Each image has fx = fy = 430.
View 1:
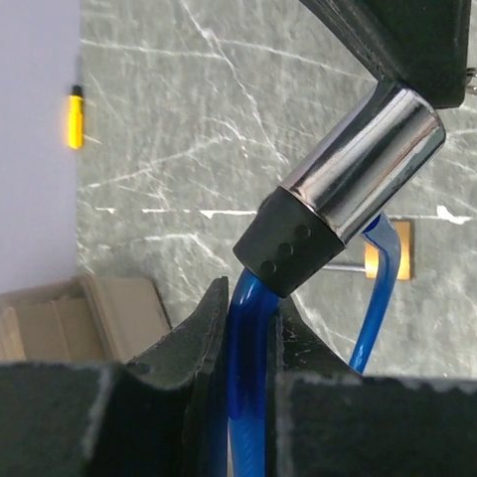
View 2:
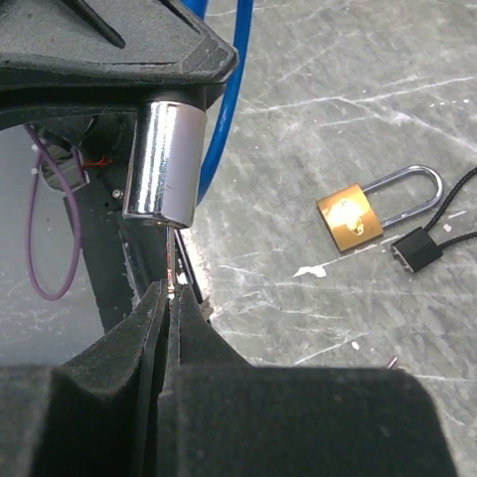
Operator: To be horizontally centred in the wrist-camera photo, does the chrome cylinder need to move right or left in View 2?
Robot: right
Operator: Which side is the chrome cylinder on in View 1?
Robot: right
